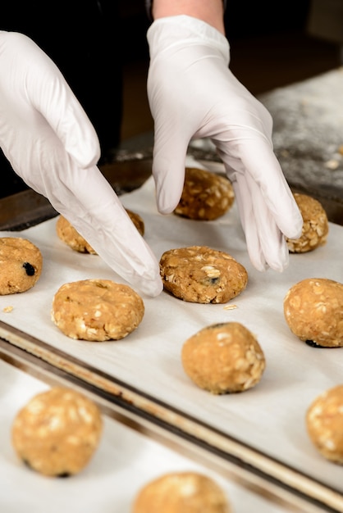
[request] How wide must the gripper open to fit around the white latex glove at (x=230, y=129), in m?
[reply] About 0.093 m, judging by the image.
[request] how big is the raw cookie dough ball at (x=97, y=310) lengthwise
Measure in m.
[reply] It's 0.059 m long.
